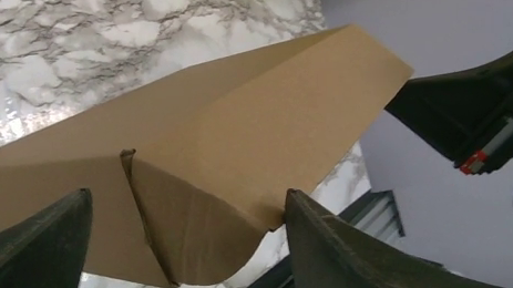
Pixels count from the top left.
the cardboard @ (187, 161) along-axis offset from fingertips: 2.0 cm.
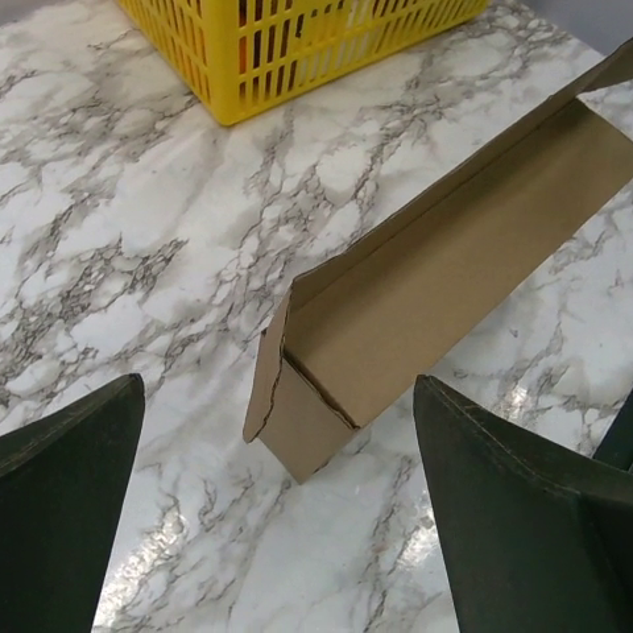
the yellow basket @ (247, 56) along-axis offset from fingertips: 37.2 cm.
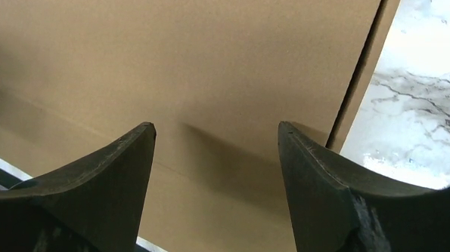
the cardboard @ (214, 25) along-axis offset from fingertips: 4.7 cm.
